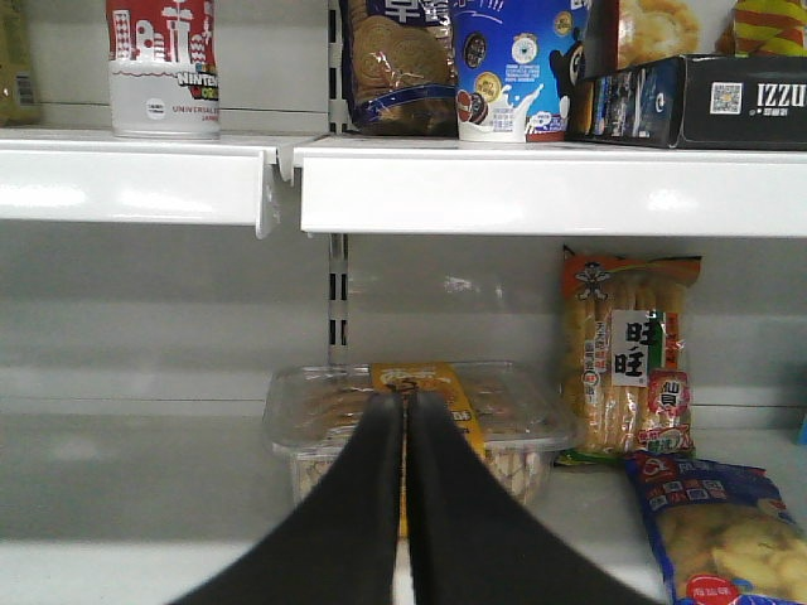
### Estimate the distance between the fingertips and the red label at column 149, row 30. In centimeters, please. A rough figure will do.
26 cm

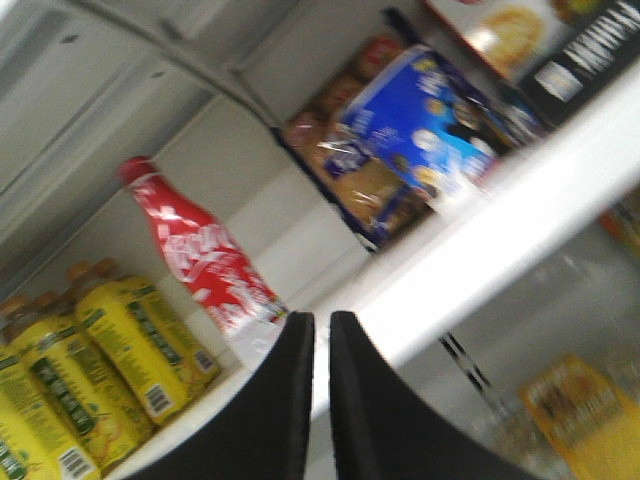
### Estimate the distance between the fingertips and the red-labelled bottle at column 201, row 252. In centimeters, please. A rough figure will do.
26 cm

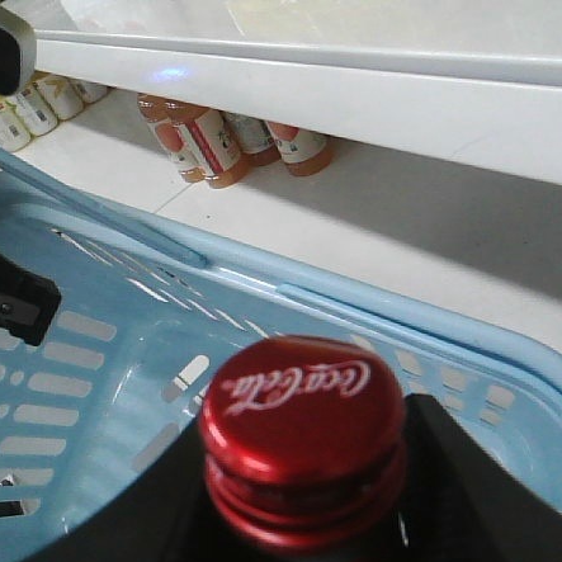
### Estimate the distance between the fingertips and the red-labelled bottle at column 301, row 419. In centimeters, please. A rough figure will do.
4 cm

